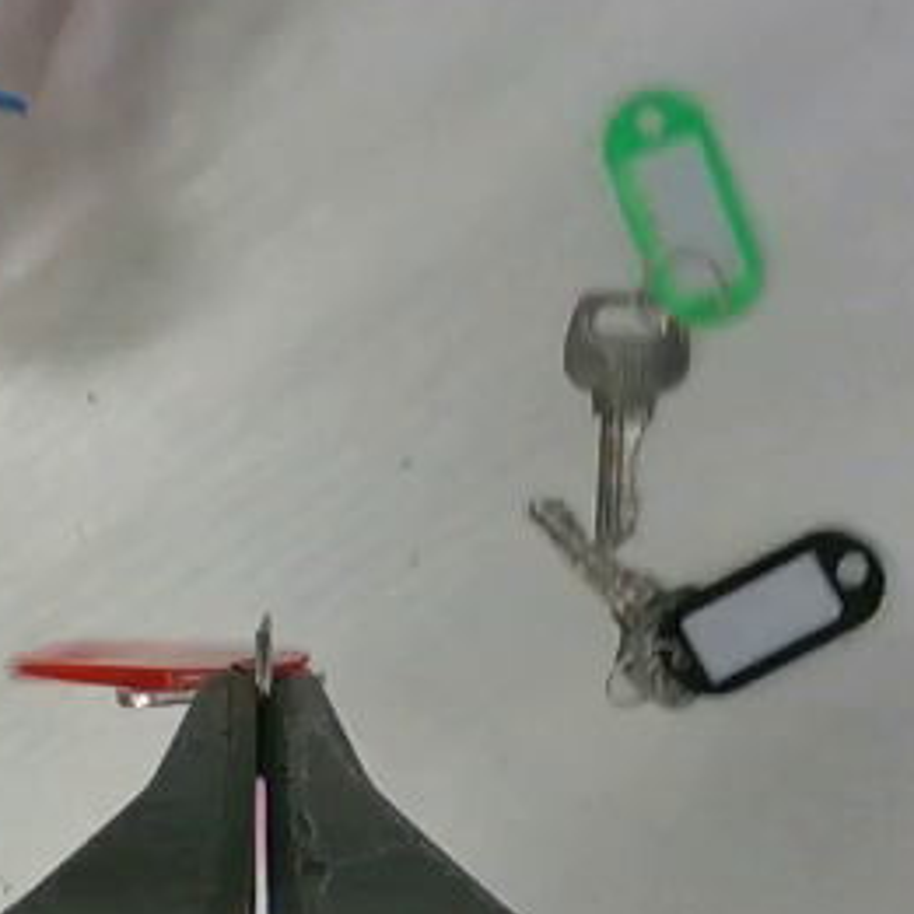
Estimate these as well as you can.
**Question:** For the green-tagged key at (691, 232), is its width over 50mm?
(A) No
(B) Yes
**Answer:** A

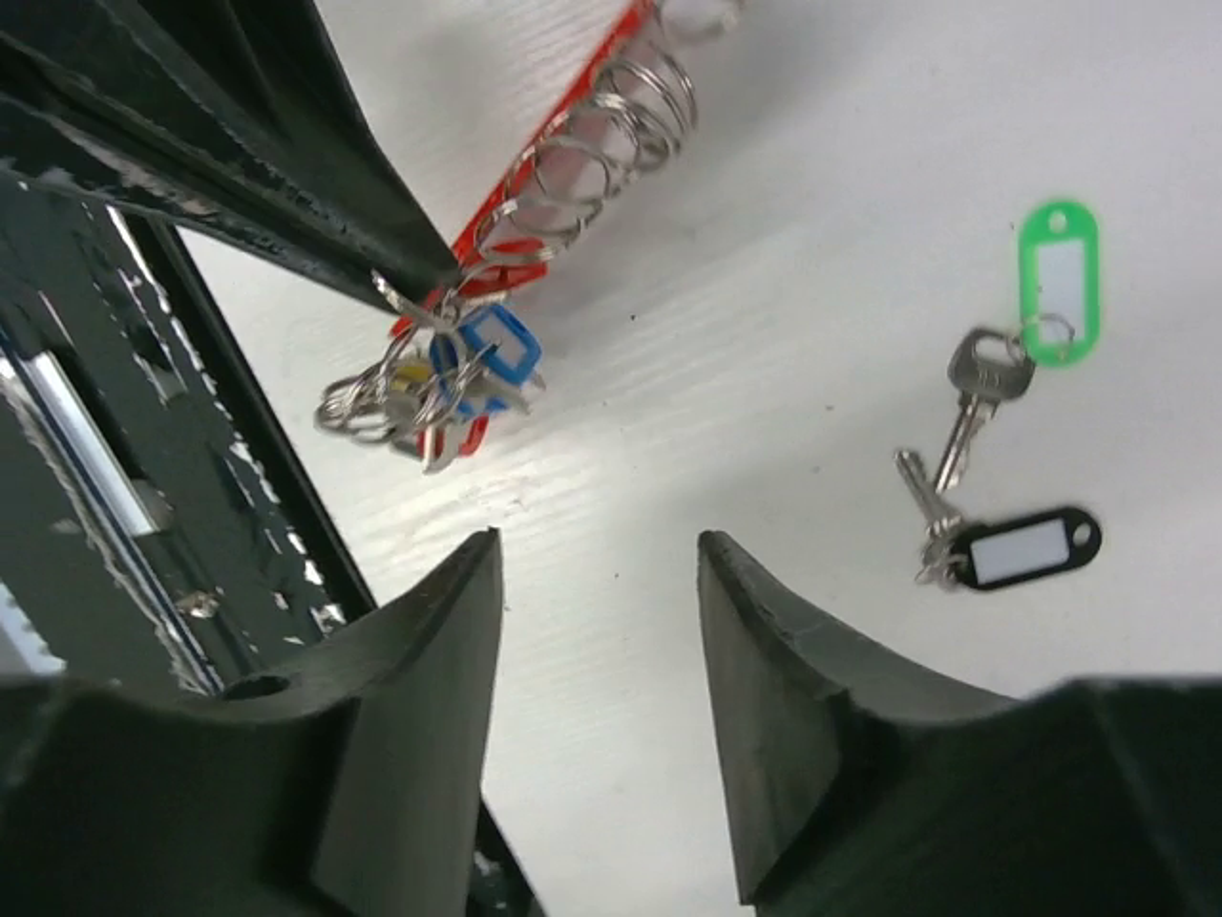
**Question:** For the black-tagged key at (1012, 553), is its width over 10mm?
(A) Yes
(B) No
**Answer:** A

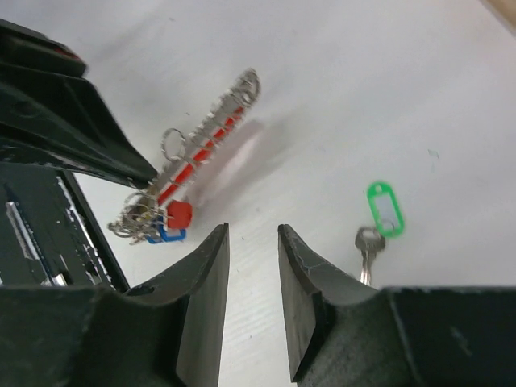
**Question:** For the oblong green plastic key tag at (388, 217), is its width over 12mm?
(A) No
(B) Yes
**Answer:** B

